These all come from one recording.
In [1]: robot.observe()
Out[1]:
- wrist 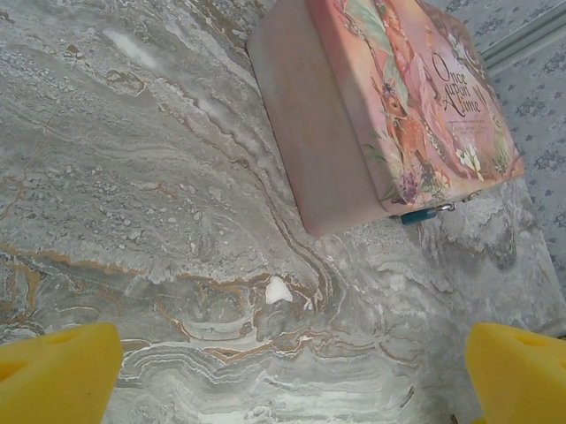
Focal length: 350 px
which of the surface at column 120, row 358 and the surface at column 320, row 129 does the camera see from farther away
the surface at column 320, row 129
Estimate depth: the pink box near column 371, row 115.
202 mm
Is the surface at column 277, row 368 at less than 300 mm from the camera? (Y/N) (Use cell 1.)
Y
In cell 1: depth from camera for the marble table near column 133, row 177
193 mm
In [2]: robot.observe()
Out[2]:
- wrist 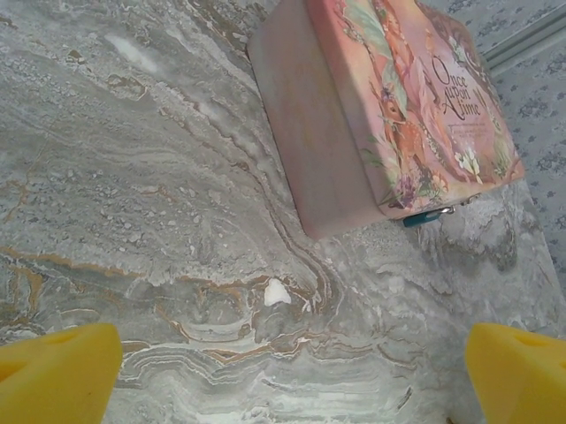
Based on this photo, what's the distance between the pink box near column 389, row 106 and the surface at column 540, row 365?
181 mm
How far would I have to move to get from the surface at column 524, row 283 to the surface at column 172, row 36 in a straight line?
533 mm
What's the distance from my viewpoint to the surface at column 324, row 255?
270 mm
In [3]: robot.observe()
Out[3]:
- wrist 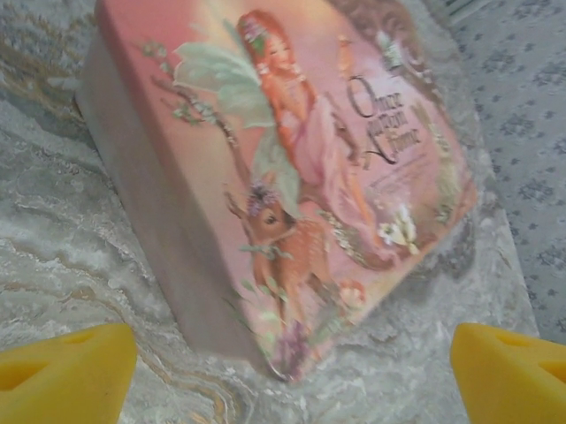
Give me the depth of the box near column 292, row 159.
166 mm
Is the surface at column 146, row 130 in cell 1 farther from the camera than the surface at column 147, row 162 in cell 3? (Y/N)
Y
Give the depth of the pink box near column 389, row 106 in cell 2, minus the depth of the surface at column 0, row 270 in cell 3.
63 mm
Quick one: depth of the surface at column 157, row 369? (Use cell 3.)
190 mm
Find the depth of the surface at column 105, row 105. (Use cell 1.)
195 mm
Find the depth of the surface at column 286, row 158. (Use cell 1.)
263 mm
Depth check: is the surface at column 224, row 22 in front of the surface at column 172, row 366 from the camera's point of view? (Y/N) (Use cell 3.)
Y
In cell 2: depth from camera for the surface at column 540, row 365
67 mm
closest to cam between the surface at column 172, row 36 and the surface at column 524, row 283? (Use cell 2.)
the surface at column 172, row 36
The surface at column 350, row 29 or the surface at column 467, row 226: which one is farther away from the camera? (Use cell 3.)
the surface at column 467, row 226
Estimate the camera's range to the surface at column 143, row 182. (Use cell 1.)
196 mm
